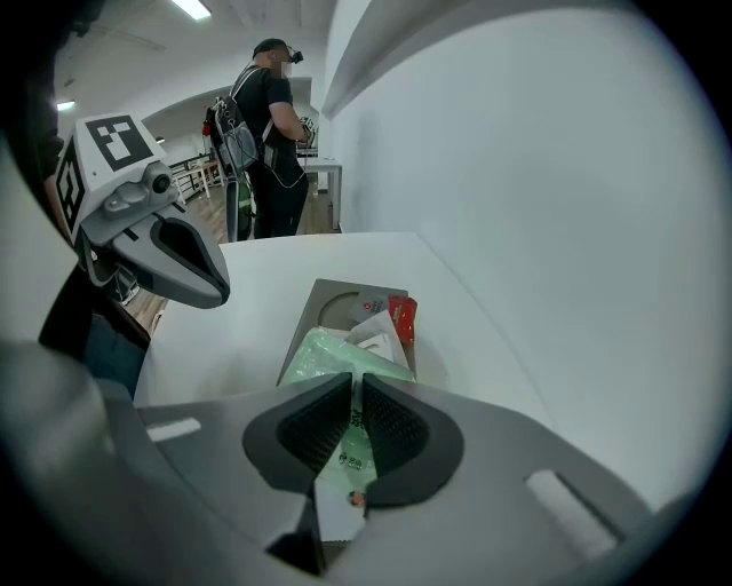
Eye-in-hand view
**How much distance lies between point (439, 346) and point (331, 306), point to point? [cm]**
Somewhere around 16.9 cm.

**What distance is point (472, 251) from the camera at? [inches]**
Roughly 12.3 in.

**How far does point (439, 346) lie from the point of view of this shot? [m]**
Estimated at 0.235 m.

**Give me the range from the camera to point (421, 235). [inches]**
Depth: 18.9 in.

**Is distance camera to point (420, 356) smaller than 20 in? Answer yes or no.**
yes

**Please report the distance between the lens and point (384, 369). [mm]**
Roughly 114 mm from the viewpoint.

